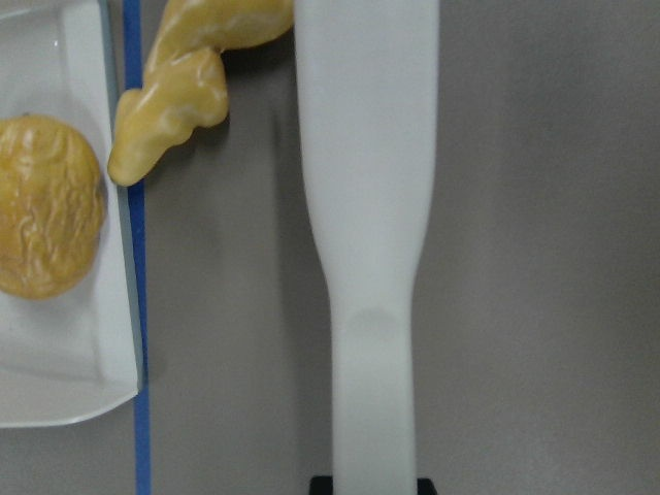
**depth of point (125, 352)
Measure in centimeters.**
That's 28 centimeters.

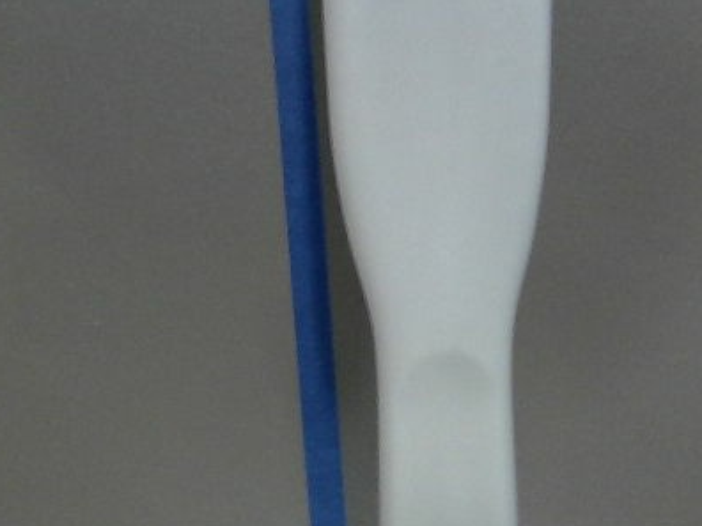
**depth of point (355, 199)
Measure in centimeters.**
That's 17 centimeters.

